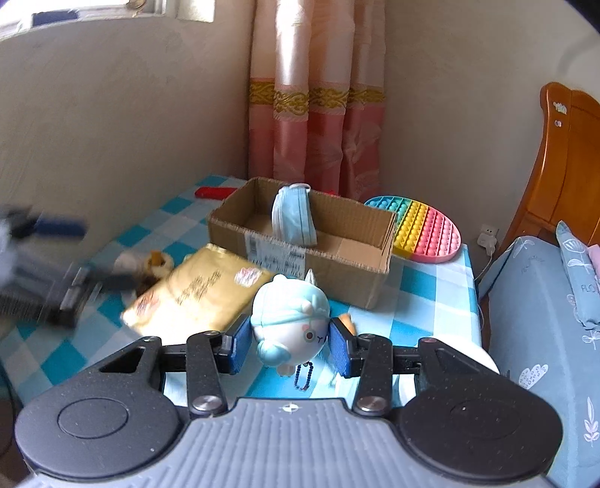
**Question:** So how far away from us is the spot at 392,41 in this picture?
**Answer:** 29.9 inches.

**Question:** The spot at 227,259 from the spot at 390,126, distance?
**Answer:** 38.3 inches.

**Question:** What's the range from the camera to the spot at 381,387?
**Answer:** 2.5 inches.

**Question:** How far does the spot at 490,119 lie from the point of view of this shot?
**Answer:** 30.1 inches.

**Question:** The spot at 382,167 vs the spot at 506,293, which is nearer the lens?
**Answer:** The spot at 506,293.

**Question:** Tell me whether the spot at 390,126 is closer to the camera than the spot at 227,259.
**Answer:** No.

